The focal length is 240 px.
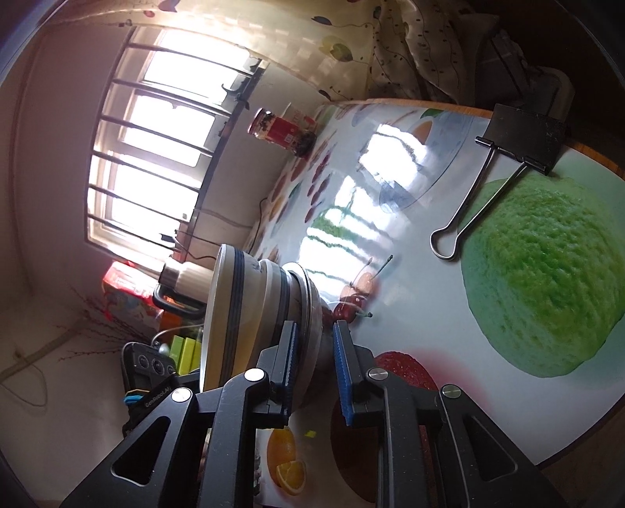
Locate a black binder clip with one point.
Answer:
[524, 137]

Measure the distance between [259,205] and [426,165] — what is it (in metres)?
0.70

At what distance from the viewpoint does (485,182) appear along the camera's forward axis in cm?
9.1

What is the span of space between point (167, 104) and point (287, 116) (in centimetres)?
53.1

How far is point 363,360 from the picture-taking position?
3.42 inches

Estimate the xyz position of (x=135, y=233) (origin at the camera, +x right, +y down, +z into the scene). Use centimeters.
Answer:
(-72.0, -13.2, 78.3)

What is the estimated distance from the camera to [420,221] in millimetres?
129

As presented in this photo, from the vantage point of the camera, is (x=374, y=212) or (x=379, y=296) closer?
(x=379, y=296)

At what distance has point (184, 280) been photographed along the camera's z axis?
644 mm

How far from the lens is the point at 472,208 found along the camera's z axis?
0.314 ft

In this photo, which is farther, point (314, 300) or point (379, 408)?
point (314, 300)

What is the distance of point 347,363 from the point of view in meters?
0.08

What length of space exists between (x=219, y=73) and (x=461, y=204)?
32.31 inches

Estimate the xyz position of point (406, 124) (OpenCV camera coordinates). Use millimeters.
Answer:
(80, -120, 168)

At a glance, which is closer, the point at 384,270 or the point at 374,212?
the point at 384,270

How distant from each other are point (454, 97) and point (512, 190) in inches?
16.72

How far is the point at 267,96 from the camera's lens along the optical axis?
0.57m

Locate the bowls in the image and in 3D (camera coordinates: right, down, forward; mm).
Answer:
(234,305), at (-39, 20, 116)

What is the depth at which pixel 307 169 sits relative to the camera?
0.41 metres
